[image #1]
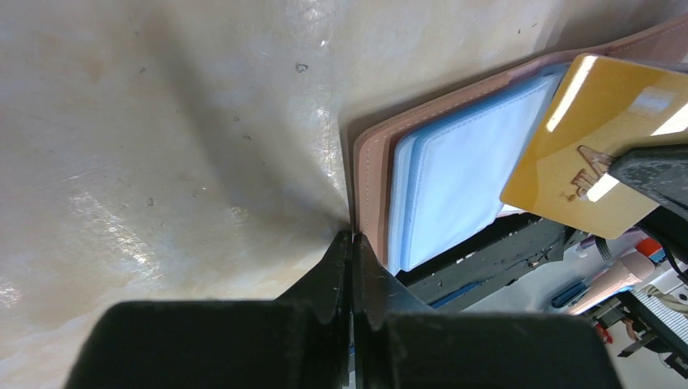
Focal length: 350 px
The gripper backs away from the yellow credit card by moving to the left.
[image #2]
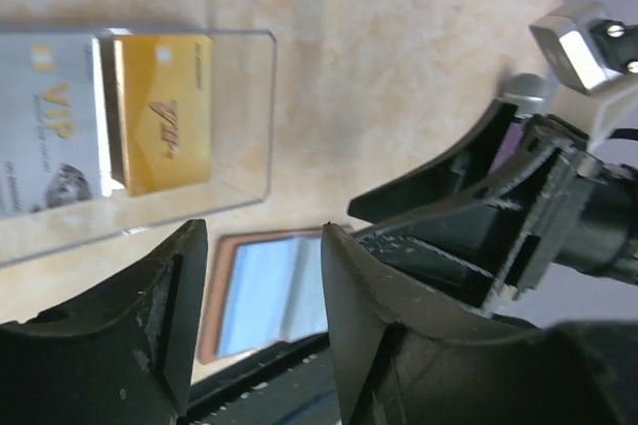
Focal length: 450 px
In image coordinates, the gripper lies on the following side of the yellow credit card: right.
